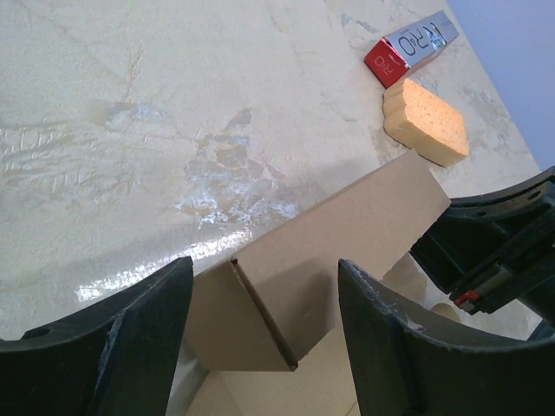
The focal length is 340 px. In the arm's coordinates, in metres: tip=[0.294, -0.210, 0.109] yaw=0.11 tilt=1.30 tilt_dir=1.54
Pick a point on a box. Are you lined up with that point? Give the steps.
Box: at (264, 305)
Where the gripper would land, going straight down: (264, 266)
Error right in the picture ≈ -0.005 m
Error up in the picture ≈ -0.019 m
Picture right, in the arm's axes = (cos(yaw), sin(yaw)) = (cos(0.11), sin(0.11)) = (0.994, 0.110)
Picture up, in the arm's axes = (-sin(yaw), cos(yaw)) = (-0.110, 0.994)
Move = error right × picture right + error up × picture up = -0.005 × (0.994, 0.110) + (-0.019) × (-0.110, 0.994) = (-0.003, -0.019) m
Target = tip + move = (0.294, -0.210) + (-0.003, -0.019) = (0.291, -0.229) m
Length of the move = √((-0.003)² + (-0.019)²) = 0.019 m
Lined up (within 0.02 m)? 0.019 < 0.02, so yes
